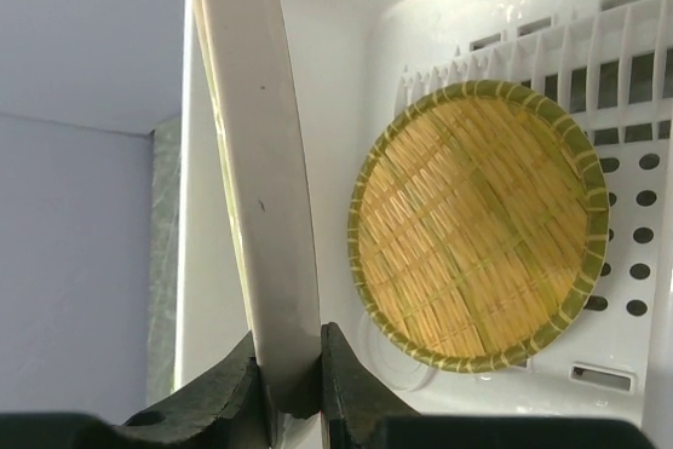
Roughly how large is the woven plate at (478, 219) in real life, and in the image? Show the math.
Actual size ≈ 17.1 cm
Opposite edges: (478, 81), (478, 372)
Apparent size = 372 − 81 = 291 px
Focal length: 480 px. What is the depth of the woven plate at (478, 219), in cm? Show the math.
Depth = focal length × actual size / apparent size = 480 × 17.1 / 291 = 28.2 cm
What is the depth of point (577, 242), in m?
0.240
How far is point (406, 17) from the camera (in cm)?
34.7
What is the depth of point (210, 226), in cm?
31.6
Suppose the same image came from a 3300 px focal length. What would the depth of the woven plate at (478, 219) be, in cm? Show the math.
Depth = focal length × actual size / apparent size = 3300 × 17.1 / 291 = 193.9 cm
